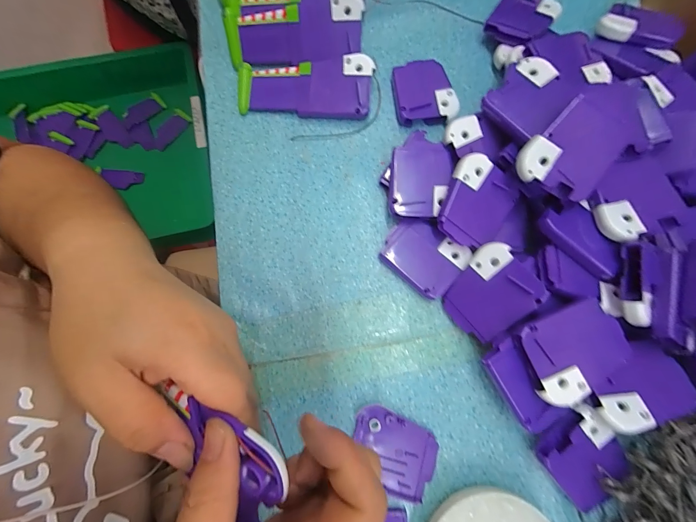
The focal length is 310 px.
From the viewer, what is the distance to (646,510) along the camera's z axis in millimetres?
190

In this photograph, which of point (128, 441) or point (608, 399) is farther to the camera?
point (608, 399)

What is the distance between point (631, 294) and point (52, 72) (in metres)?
0.900

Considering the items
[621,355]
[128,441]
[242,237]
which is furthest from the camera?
[242,237]

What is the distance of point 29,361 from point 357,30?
0.336 metres

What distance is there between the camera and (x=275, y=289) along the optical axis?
24.6cm

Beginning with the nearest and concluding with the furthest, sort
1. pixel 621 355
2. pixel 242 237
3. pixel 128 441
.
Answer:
pixel 128 441, pixel 621 355, pixel 242 237

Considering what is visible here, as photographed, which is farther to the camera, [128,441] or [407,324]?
[407,324]

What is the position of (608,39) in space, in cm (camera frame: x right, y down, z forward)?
(23.2, -19.8, 27.4)

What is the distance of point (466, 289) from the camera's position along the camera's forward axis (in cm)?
22.6

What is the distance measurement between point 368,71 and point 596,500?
36.0cm

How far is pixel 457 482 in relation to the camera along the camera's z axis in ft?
0.709

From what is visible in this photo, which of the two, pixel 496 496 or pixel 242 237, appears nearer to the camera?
pixel 496 496

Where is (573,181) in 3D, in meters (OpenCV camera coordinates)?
(0.148, -0.052, 0.202)

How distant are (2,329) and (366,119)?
287 mm

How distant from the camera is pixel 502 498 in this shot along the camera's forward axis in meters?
0.197

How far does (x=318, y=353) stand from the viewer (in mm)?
235

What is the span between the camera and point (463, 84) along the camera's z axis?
28.3 cm

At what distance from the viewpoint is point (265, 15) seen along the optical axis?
265 mm

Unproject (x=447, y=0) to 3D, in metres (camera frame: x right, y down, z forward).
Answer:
(0.097, -0.253, 0.299)

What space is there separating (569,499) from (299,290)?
0.239 m

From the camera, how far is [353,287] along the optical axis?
24.7 centimetres

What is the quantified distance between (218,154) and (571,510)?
1.258ft
